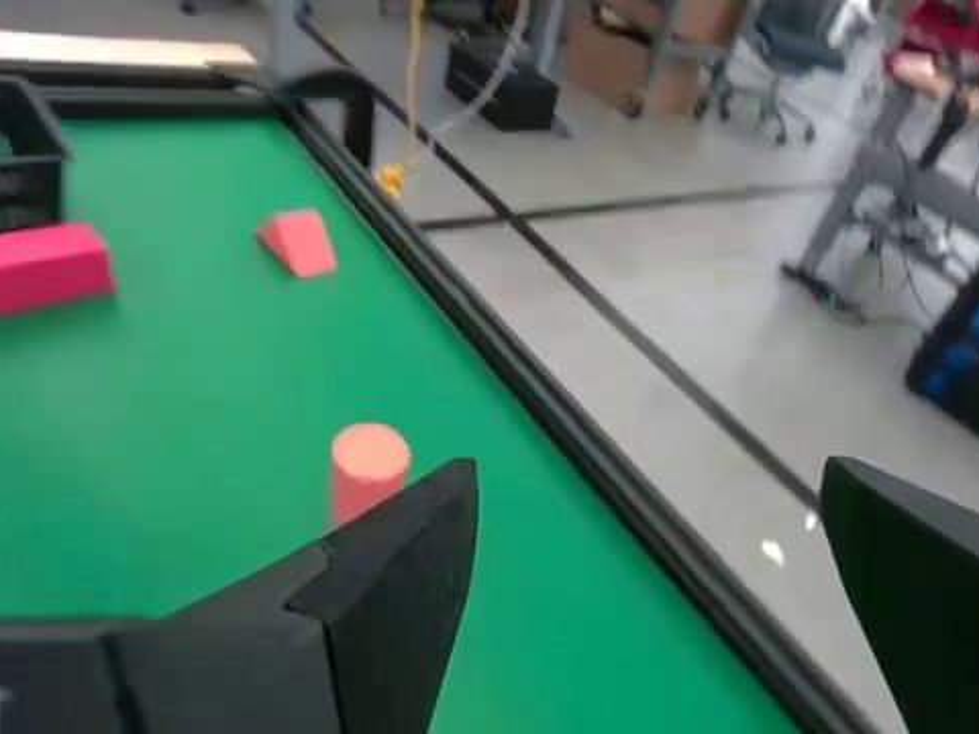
As the camera sees it, on which side, right or left, is the pink-red block near <29, 266> free to be touched without a sideways swipe also catching the salmon cylinder near <368, 469>? -> Left.
Suppose the pink-red block near <29, 266> gets flicked horizontally so it crosses the whole picture before leaving. Does it go right or left? -> Right.
Ranked by vertical place in the image, with rank 1 nearest the top edge, which of the salmon cylinder near <368, 469> or the pink-red block near <29, 266> has the higher-numbered rank? -> The salmon cylinder.
